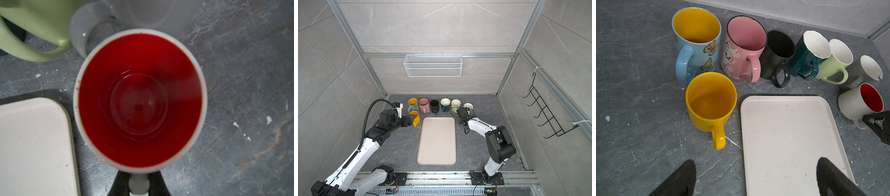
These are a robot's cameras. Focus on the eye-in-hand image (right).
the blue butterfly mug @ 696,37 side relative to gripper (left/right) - left
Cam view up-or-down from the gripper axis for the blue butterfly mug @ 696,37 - up
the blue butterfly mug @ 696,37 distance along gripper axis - 27.4 cm
